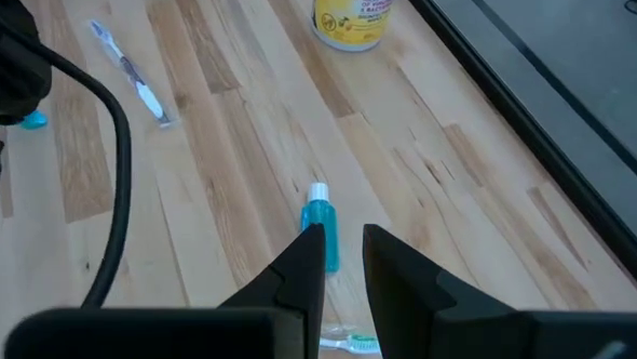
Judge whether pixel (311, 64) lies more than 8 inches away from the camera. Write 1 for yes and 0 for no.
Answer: 1
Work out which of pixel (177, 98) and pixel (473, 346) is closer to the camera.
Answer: pixel (473, 346)
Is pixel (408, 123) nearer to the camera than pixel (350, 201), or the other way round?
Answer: pixel (350, 201)
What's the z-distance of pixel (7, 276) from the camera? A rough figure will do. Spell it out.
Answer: twelve inches
